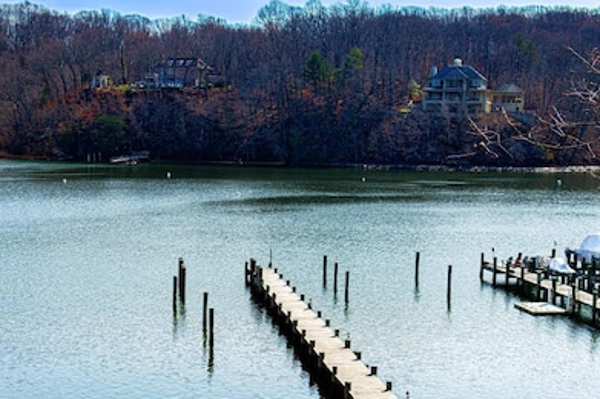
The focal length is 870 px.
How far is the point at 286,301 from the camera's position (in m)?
32.6

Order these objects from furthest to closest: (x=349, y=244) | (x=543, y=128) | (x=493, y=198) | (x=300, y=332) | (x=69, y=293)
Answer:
(x=493, y=198), (x=349, y=244), (x=69, y=293), (x=300, y=332), (x=543, y=128)

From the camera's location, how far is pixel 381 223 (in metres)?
58.1

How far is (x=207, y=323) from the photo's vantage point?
103ft

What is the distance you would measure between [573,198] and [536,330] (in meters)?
49.1

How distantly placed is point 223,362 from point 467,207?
44.9m

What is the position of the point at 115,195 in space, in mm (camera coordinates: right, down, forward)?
(-16475, -340, 77398)

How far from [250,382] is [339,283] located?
572 inches

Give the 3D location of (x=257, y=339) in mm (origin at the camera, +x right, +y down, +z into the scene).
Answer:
(-1452, 4738, 29299)

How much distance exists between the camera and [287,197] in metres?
76.4

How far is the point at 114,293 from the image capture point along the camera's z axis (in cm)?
3544

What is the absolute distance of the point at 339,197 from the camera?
3016 inches

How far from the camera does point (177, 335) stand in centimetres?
2956

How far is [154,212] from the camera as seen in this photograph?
63324 millimetres

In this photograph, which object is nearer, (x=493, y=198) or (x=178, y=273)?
(x=178, y=273)

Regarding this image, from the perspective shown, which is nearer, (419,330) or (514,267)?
(419,330)

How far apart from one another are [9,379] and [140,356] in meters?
4.18

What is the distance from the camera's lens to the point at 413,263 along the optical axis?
4351 centimetres

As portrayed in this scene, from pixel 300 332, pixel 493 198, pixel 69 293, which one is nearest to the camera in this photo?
pixel 300 332

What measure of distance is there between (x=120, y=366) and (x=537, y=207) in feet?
164

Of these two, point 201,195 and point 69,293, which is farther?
point 201,195

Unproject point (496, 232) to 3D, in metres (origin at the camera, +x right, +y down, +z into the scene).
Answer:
(12.21, 2.06, 54.81)

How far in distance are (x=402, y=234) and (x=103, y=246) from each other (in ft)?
59.1
